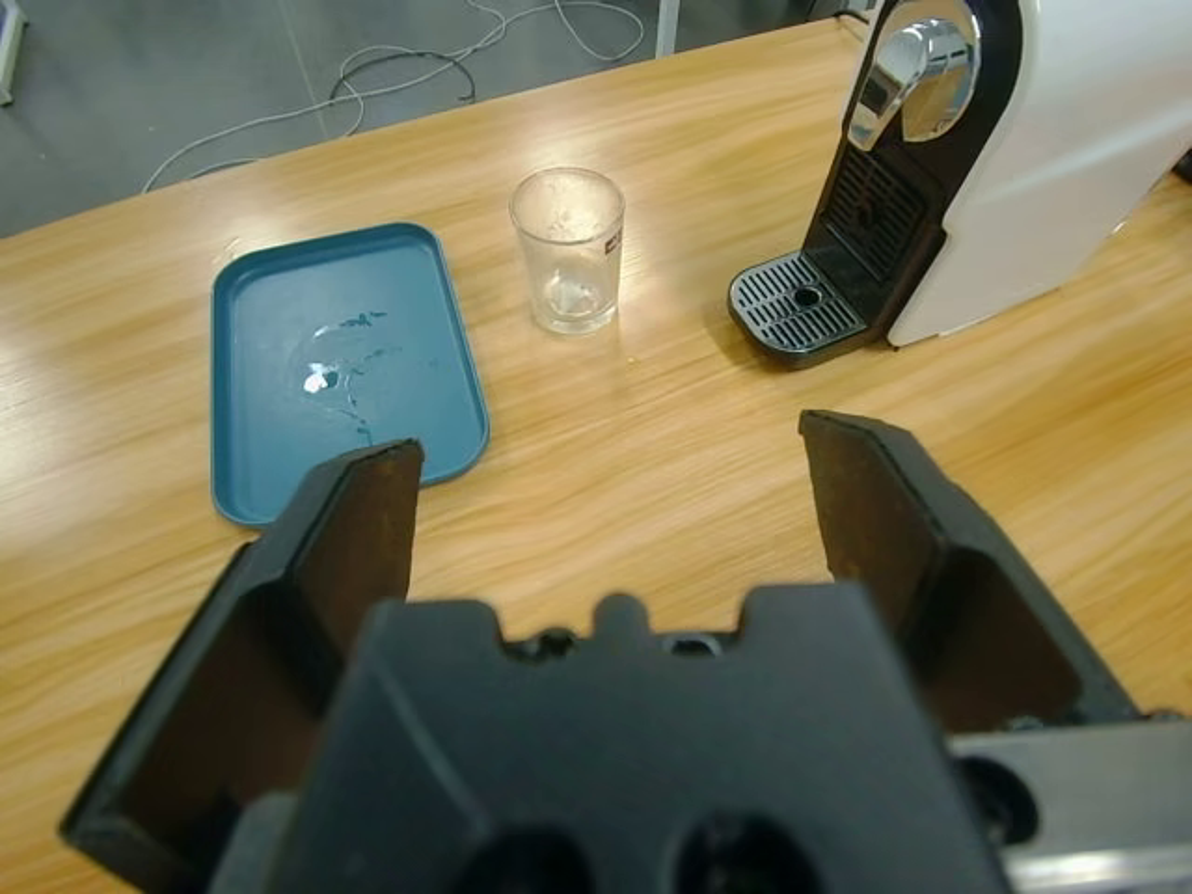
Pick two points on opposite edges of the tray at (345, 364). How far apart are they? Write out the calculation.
True size ≈ 17.2 cm
Edges: (211, 401), (464, 337)
Size in pixels = √((464 − 211)² + (401 − 337)²) = 261 px
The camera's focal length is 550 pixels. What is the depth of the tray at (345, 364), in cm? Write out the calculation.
Distance from the camera = focal length × true size / size in pixels = 550 × 17.2 / 261 = 36.2 cm
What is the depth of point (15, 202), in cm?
161.0
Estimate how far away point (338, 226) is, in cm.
45.4
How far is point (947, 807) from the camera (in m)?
0.041
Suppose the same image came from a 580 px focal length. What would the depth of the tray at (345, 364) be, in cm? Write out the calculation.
Distance from the camera = focal length × true size / size in pixels = 580 × 17.2 / 261 = 38.2 cm
